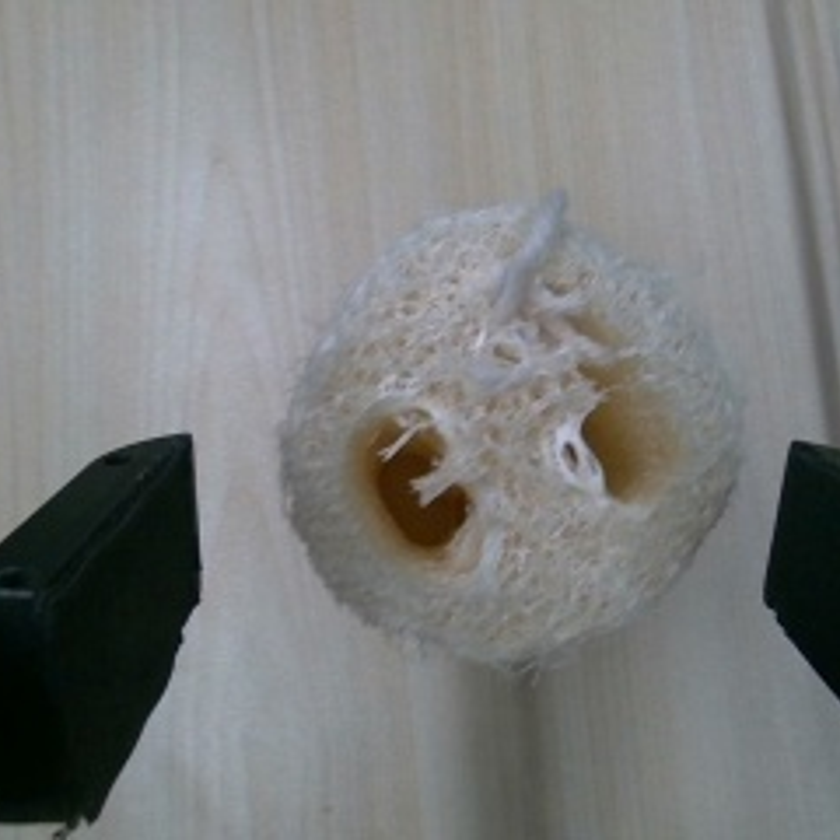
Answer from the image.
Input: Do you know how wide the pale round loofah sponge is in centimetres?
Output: 5.6 centimetres
